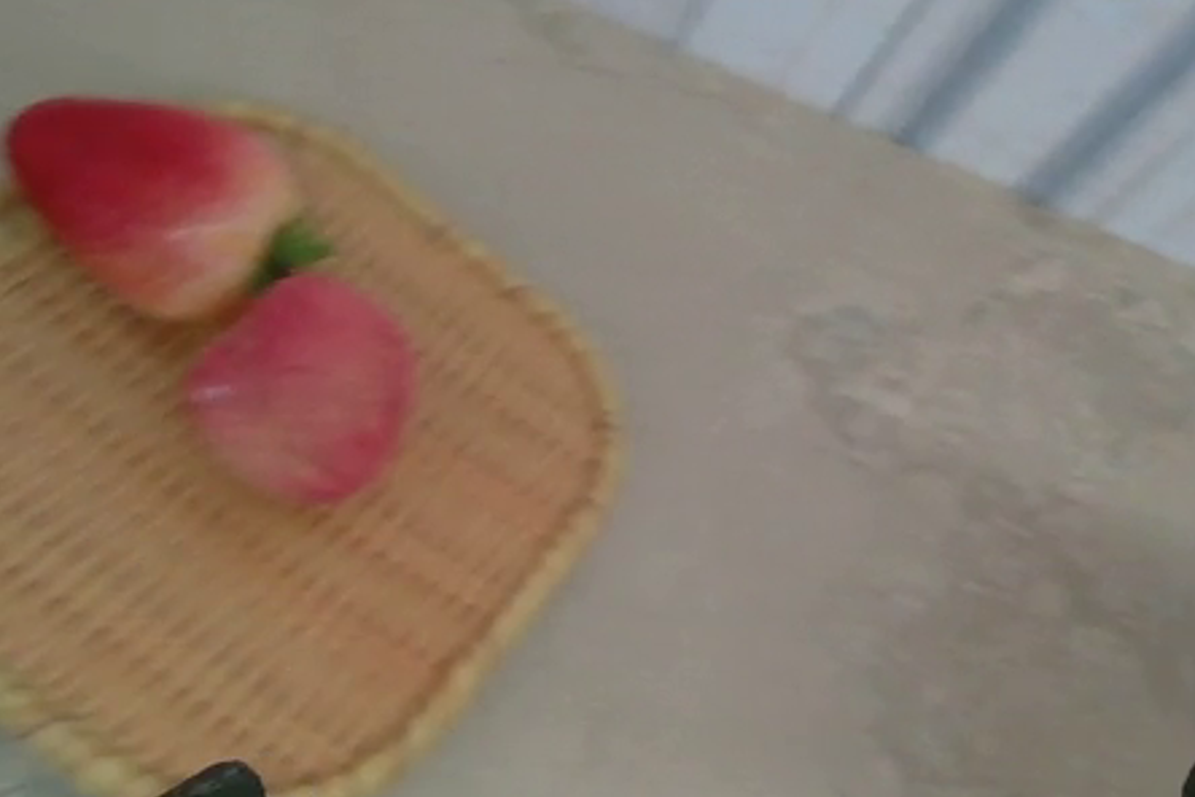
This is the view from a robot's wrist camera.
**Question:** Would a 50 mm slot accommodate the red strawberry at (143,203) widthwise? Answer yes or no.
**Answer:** no

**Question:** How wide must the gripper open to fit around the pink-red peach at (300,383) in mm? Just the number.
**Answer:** 61

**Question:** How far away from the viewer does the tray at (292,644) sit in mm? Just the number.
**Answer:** 290

